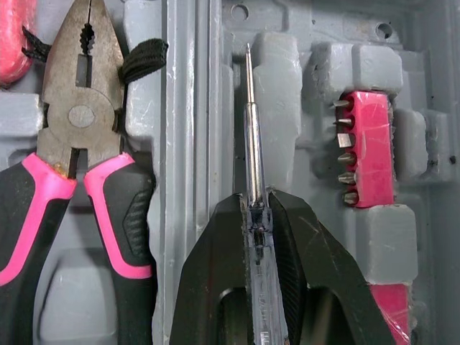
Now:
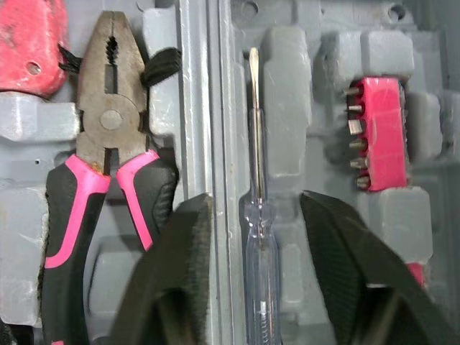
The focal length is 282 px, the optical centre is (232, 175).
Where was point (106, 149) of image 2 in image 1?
[73, 149]
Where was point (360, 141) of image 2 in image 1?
[349, 156]
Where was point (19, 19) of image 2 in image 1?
out of view
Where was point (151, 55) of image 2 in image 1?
[132, 48]
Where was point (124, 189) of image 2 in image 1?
[92, 195]
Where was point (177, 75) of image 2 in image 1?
[159, 72]
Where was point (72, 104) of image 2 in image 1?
[36, 96]
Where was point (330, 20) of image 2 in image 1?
[321, 32]
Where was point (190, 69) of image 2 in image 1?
[174, 67]
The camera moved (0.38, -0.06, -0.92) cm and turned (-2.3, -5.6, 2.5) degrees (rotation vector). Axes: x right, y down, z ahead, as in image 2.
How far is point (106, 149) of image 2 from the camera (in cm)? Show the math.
In image 1: (73, 149)
Lens distortion: small
Corrected for the turn = (73, 149) rotated by (2.3, 5.6, -2.5) degrees = (106, 145)
Parallax in y = 145 - 149 = -4 px, too small to triangulate
Depth by eye ~ 10.8 cm
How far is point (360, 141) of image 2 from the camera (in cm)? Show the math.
In image 1: (349, 156)
Lens distortion: small
Corrected for the turn = (349, 156) rotated by (2.3, 5.6, -2.5) degrees = (382, 137)
Parallax in x = 382 - 360 = 22 px
Pixels from centre = 382 - 232 = 150 px
Depth = (focal length * move right - pixels from centre * move ahead) / parallax = (282 * 0.38 - 150 * (-0.92)) / 22 = (107.16 - (-138)) / 22 = 245.16 / 22 = 11.1 cm
